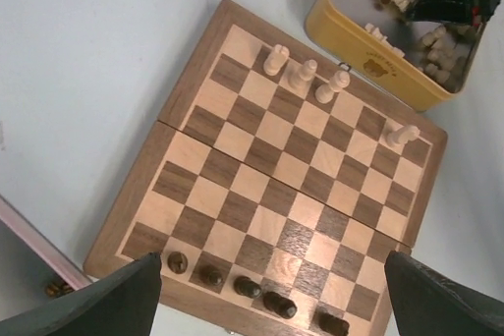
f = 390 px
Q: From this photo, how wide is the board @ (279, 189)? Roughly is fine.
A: 28 centimetres
